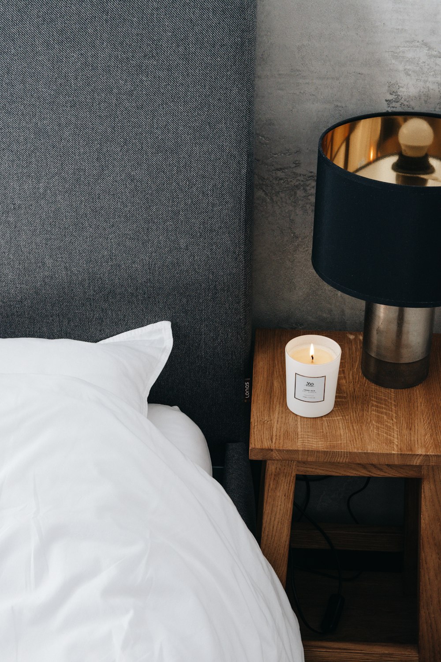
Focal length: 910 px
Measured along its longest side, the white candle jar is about 0.11 m.
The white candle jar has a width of 0.07 m.
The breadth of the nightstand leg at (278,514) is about 0.04 m.
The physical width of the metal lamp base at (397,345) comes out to 0.09 m.
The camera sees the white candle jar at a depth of 1.17 m.
